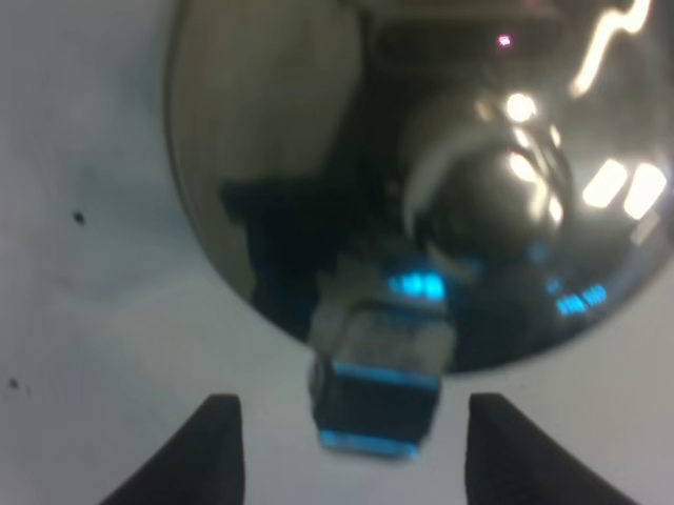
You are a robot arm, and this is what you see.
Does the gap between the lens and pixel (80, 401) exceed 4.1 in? Yes.
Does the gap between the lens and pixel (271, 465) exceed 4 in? Yes.
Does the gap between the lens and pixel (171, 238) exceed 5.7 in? Yes.
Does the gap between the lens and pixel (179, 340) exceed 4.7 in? Yes.
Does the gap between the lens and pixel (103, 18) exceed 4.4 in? Yes.
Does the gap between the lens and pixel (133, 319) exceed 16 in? No.
